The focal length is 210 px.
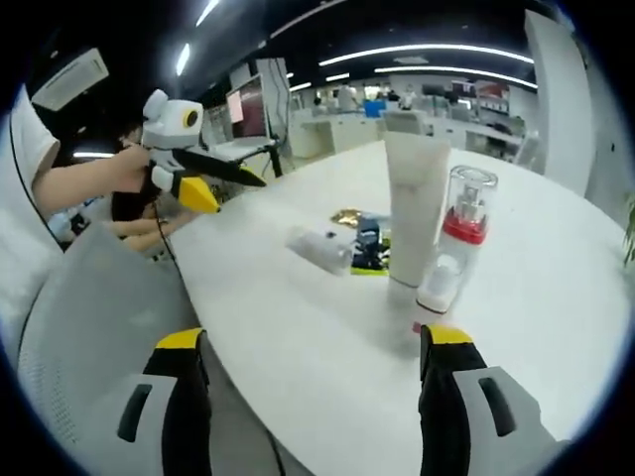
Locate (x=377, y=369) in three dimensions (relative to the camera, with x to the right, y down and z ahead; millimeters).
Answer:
(63, 131, 174)

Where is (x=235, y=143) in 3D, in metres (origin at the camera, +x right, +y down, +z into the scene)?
(-0.345, -0.421, 0.813)

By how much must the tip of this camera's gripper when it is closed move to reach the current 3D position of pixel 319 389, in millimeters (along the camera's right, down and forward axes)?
(-5, 92, 39)

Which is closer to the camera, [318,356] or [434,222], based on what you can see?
[434,222]

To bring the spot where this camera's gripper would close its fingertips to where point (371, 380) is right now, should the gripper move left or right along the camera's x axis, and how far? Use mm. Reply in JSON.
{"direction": "right", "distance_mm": 45}

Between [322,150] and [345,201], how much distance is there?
3.346m

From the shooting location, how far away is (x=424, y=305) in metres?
0.135

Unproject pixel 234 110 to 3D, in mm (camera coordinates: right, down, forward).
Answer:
(-333, -538, 718)

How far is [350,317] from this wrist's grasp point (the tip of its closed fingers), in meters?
0.116

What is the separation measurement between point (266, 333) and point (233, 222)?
33.4 cm

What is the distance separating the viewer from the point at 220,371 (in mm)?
195

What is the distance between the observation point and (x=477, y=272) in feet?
0.778

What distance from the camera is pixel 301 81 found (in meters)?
4.259

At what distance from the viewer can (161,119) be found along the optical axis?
6.77 inches

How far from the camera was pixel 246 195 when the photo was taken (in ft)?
2.086

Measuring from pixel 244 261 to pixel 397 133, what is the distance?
0.310 metres

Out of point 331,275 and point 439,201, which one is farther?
point 331,275

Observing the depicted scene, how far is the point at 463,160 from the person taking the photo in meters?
0.650

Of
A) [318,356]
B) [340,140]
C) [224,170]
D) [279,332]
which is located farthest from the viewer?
[340,140]

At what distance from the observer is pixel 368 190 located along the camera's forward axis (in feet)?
1.665

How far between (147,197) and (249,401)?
0.960 feet

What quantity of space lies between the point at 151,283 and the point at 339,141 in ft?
9.989

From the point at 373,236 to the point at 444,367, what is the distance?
300 millimetres

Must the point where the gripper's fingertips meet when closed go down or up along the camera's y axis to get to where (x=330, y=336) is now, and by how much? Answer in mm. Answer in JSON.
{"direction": "down", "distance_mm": 54}

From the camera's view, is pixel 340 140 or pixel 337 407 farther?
pixel 340 140

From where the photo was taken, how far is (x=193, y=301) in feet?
0.947

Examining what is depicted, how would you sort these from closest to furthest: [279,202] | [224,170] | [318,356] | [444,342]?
1. [444,342]
2. [318,356]
3. [224,170]
4. [279,202]
